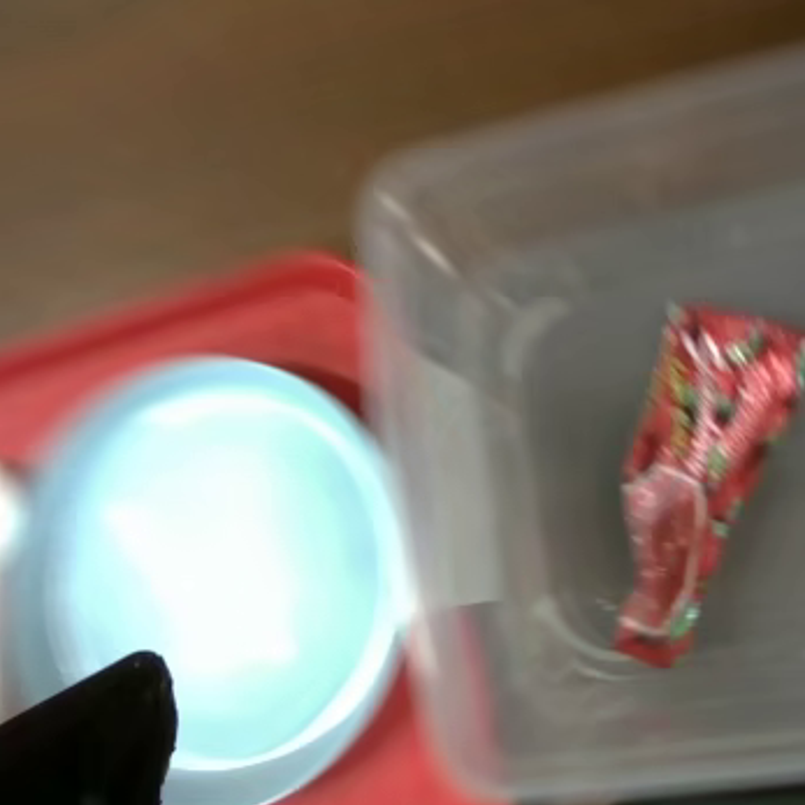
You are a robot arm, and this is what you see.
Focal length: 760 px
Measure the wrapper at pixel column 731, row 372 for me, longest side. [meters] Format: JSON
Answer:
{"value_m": 0.129}
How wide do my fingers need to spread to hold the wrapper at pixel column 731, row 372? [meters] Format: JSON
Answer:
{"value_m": 0.043}
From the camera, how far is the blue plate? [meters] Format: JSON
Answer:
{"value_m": 0.305}
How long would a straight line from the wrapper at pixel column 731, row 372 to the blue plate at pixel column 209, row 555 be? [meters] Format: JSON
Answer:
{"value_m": 0.217}
